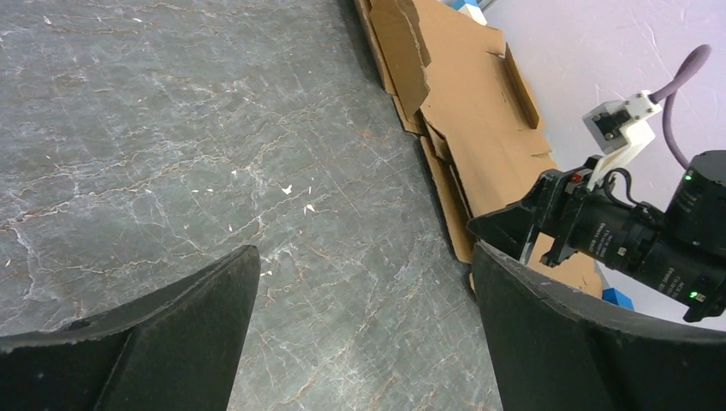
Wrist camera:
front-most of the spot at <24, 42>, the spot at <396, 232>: the spot at <24, 42>
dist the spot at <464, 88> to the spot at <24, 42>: 551 mm
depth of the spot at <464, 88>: 622 mm
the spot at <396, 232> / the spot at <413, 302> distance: 71 mm
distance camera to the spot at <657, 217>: 300 mm
